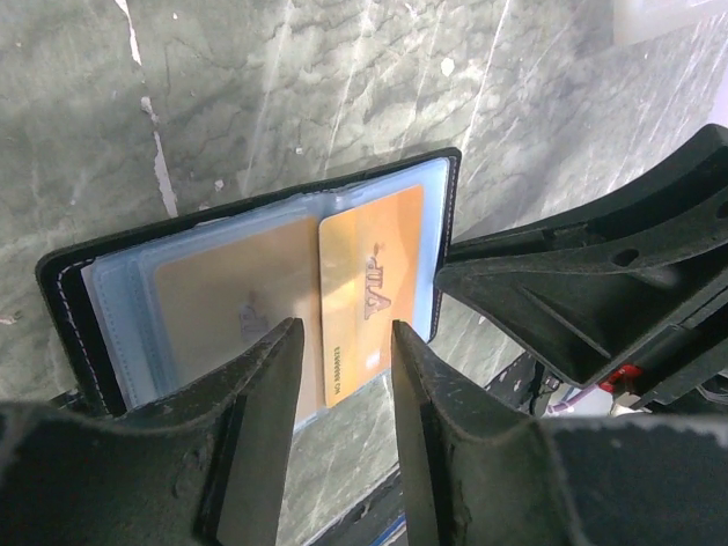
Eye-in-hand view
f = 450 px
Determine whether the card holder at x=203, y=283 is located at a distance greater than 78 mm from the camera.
yep
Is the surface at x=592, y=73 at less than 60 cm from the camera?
yep
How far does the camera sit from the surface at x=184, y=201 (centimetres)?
approximately 12.5 cm
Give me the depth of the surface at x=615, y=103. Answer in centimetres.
approximately 30.6 cm
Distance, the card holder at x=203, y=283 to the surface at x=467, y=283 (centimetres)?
approximately 11.9 cm
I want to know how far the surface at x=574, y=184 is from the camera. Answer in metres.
approximately 0.310 m
